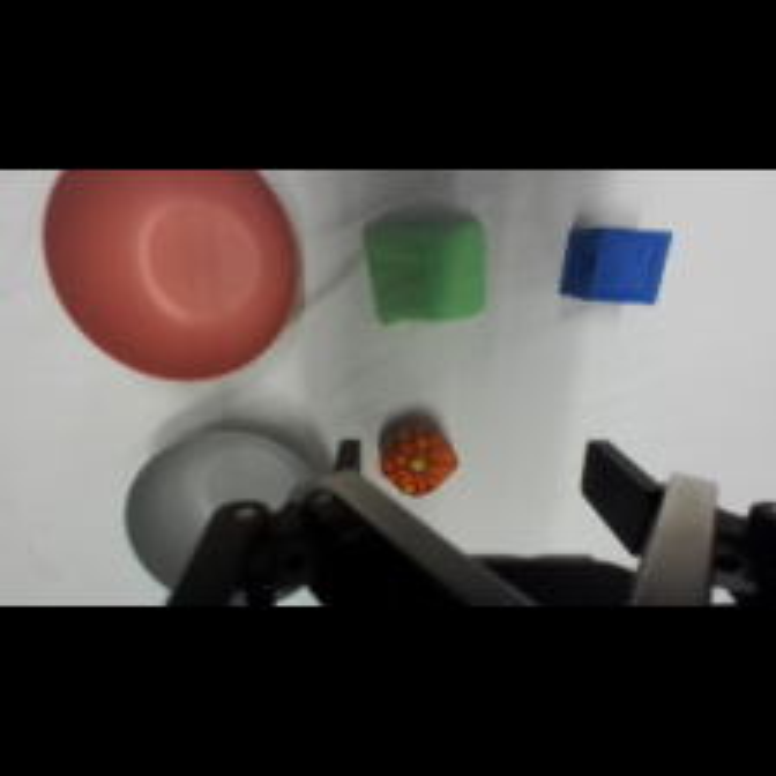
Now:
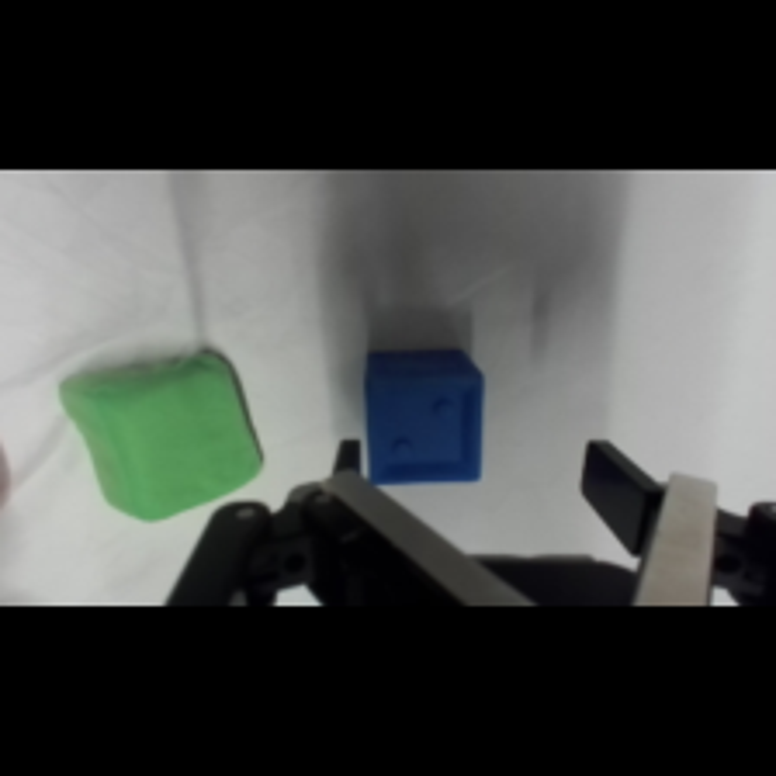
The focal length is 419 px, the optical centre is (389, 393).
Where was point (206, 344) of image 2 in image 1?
[469, 210]
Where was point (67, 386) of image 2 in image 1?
[369, 230]
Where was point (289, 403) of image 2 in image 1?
[510, 261]
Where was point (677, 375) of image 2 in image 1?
[750, 270]
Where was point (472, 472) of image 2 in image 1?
[652, 298]
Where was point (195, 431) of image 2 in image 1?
[469, 263]
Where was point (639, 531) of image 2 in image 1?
on the gripper
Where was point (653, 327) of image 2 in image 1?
[742, 235]
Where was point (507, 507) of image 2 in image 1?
[632, 352]
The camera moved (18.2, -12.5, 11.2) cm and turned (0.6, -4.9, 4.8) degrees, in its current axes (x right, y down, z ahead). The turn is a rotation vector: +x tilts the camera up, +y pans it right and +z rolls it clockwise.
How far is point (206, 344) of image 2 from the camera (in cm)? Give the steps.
Match in image 1: (469, 210)
Lens distortion: small
Without the rotation = (469, 210) rotated by (-0.6, 4.9, -4.8) degrees = (491, 204)
Shift in x = 491 − 206 = 285 px
Pixels from centre = 491 − 389 = 102 px
Depth = (focal length × move right − pixels from centre × move ahead) / shift = (419 × 18.2 − 102 × 11.2) / 285 = (7625.8 − 1142.4) / 285 = 6483.4 / 285 = 22.7 cm
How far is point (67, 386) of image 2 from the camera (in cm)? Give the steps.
Match in image 1: (369, 230)
Lens distortion: small
Without the rotation = (369, 230) rotated by (-0.6, 4.9, -4.8) degrees = (392, 236)
Shift in x = 392 − 67 = 325 px
Pixels from centre = 392 − 389 = 3 px
Depth = (focal length × move right − pixels from centre × move ahead) / shift = (419 × 18.2 − 3 × 11.2) / 325 = (7625.8 − 33.6) / 325 = 7592.2 / 325 = 23.4 cm
